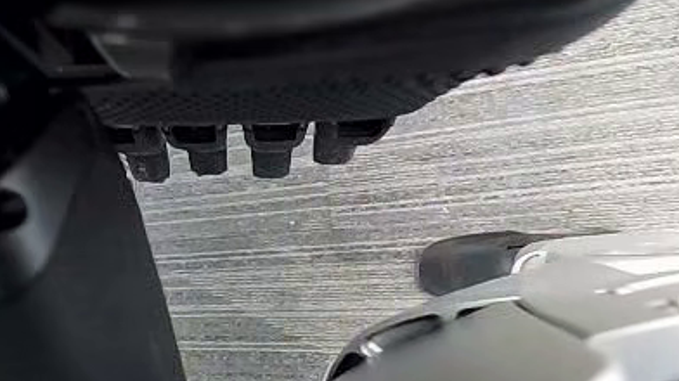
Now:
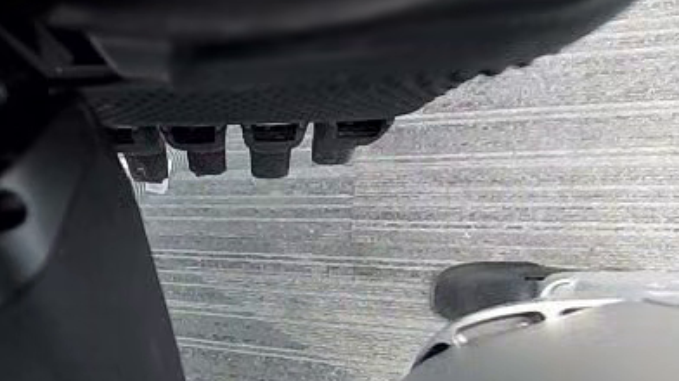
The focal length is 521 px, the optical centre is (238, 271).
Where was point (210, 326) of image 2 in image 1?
[201, 327]
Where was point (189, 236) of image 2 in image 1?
[170, 240]
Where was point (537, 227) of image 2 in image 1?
[514, 195]
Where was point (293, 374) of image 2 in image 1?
[289, 367]
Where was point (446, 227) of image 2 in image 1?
[423, 205]
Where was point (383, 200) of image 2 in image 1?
[359, 184]
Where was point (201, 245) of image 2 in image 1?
[184, 247]
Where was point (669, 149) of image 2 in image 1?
[637, 103]
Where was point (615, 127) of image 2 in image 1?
[581, 86]
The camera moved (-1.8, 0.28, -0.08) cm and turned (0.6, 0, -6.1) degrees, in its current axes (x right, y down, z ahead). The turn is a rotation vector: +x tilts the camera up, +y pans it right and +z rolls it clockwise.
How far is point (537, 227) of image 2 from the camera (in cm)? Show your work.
Same point in image 1: (514, 195)
Lens distortion: small
Without the rotation = (514, 195) rotated by (-0.6, 0, 6.1) degrees = (520, 230)
Parallax in x = 520 - 537 = -17 px
Pixels from centre = 520 - 238 = 282 px
Depth = (focal length * move right - pixels from centre * move ahead) / parallax = (521 * (-1.8) - 282 * (-0.08)) / (-17) = (-937.8 - (-22.56)) / (-17) = -915.24 / (-17) = 53.8 cm
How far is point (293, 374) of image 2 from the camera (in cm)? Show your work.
Same point in image 1: (289, 367)
Lens distortion: small
Without the rotation = (289, 367) rotated by (-0.6, 0, 6.1) degrees = (278, 378)
Parallax in x = 278 - 293 = -15 px
Pixels from centre = 278 - 238 = 40 px
Depth = (focal length * move right - pixels from centre * move ahead) / parallax = (521 * (-1.8) - 40 * (-0.08)) / (-15) = (-937.8 - (-3.2)) / (-15) = -934.6 / (-15) = 62.3 cm
